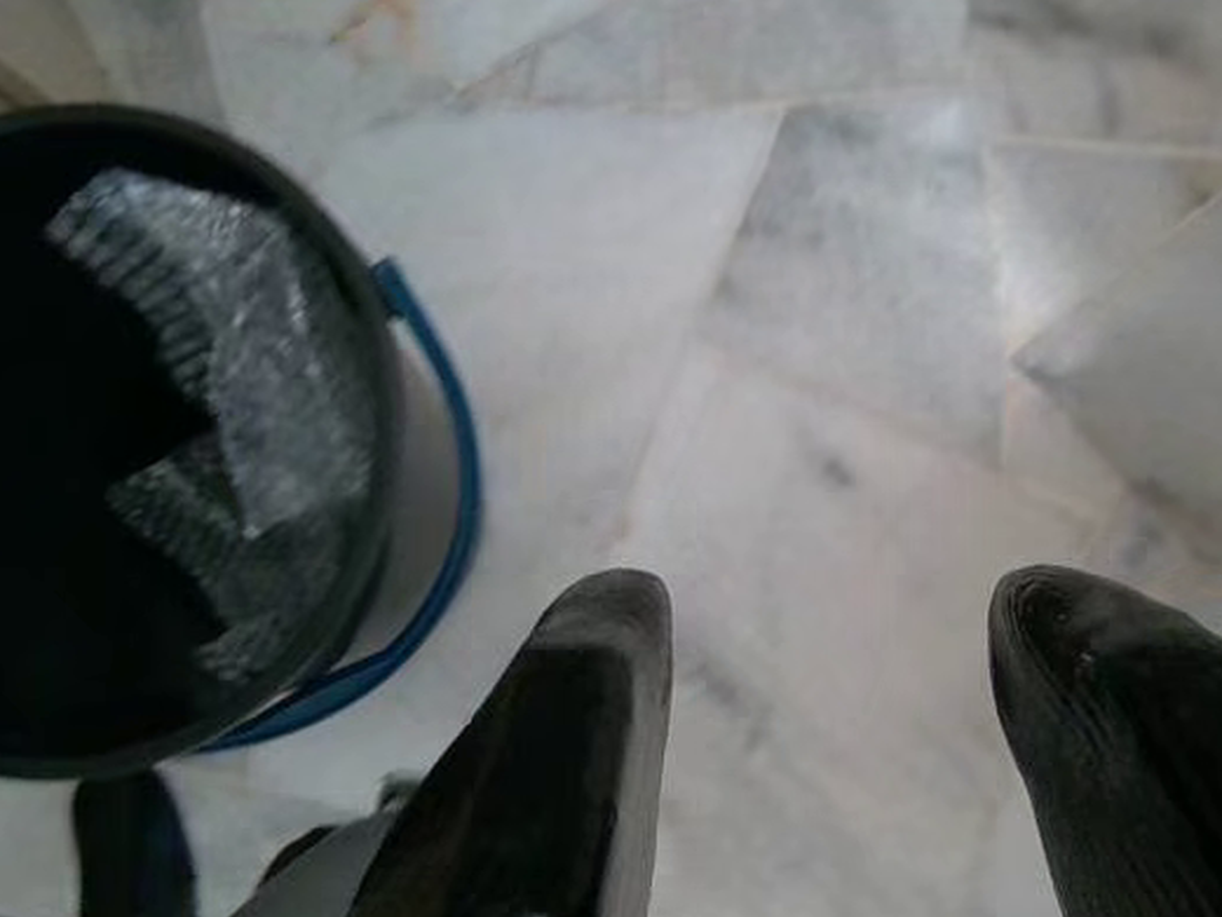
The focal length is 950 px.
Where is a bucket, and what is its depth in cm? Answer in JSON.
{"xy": [172, 465], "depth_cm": 60.2}
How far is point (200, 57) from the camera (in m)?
0.699
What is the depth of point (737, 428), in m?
0.681
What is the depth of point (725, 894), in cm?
65.7
